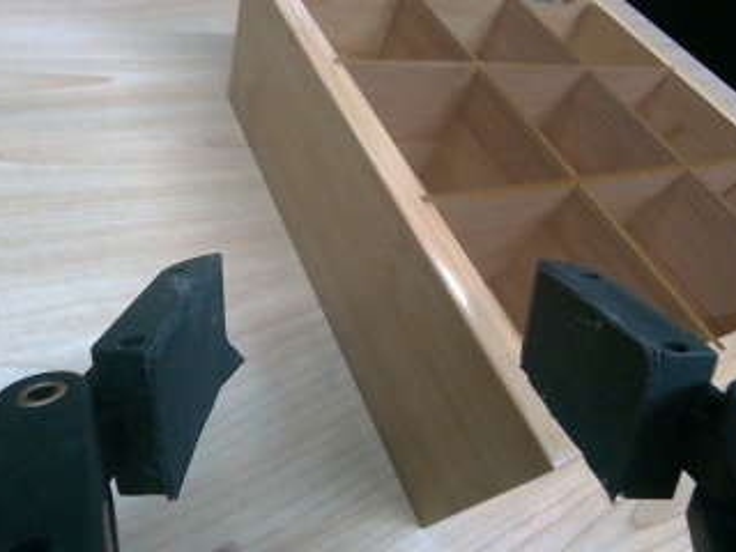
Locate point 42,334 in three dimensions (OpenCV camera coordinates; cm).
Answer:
(-11.2, 2.0, 16.3)

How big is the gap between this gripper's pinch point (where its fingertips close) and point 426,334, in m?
0.038

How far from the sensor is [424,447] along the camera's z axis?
6.22 inches

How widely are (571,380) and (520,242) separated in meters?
0.126

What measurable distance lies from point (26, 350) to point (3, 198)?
70 millimetres

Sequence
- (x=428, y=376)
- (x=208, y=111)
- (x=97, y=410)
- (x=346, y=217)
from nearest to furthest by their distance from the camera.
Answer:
(x=97, y=410), (x=428, y=376), (x=346, y=217), (x=208, y=111)

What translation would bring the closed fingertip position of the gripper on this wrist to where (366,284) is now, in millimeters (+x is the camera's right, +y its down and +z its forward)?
(-2, -5, 57)

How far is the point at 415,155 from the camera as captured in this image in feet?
0.806

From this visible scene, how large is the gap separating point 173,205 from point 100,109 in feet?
0.230

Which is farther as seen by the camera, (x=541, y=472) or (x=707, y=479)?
(x=541, y=472)

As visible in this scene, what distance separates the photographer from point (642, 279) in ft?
0.560

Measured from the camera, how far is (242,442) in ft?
0.540

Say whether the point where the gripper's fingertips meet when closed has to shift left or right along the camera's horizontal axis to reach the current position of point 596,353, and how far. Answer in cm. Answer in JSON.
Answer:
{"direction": "right", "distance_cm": 3.5}

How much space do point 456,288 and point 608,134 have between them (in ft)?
0.525

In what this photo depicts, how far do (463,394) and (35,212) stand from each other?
0.577 feet

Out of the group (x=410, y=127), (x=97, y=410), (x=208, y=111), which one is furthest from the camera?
(x=208, y=111)

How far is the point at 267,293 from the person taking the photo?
0.202m

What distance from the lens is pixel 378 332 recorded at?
0.559 feet

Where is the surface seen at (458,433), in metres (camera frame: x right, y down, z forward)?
(0.025, 0.044, 0.143)

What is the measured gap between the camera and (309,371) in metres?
0.188

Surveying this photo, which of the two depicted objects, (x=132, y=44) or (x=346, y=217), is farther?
(x=132, y=44)

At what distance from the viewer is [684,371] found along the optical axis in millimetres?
70

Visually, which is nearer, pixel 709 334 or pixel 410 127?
pixel 709 334

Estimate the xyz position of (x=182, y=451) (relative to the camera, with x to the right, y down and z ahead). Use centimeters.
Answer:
(-2.9, 2.8, 7.7)

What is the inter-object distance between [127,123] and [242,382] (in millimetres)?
144

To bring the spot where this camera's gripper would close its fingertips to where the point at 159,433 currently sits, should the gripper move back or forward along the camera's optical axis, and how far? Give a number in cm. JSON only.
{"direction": "back", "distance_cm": 4.4}

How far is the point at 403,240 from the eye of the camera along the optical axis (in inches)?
5.84
